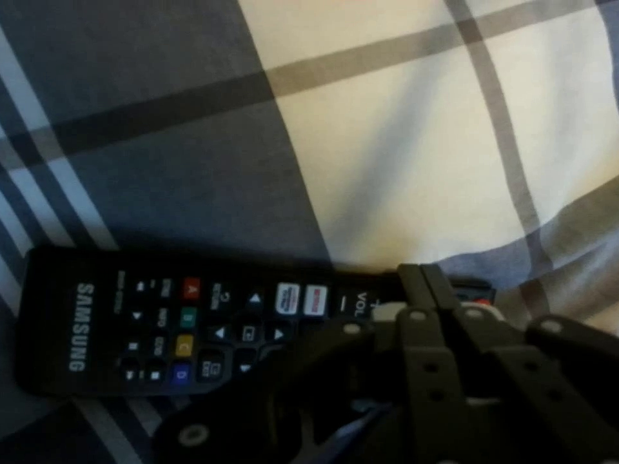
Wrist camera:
What's the distance from my viewpoint to the samsung lettering located at (80, 328)? Report lengths in cm. Number only.
13.8
which one is more distant pixel (557, 50) or the plaid bedspread located at (180, 180)
pixel (557, 50)
Which of pixel (99, 200) or the vol marking located at (361, 303) is the shorter distance from the camera?
pixel (99, 200)
Measure the vol marking located at (361, 303) to the plaid bedspread located at (180, 180), straight line. Report lengths in cm. Number only.
7.2
How far into the scene is pixel (370, 413), counting from the camera? Report lengths in cm. Number only.
11.9
What's the distance from my viewpoint to pixel (346, 173)? Report lengths in cm. Number only.
15.9
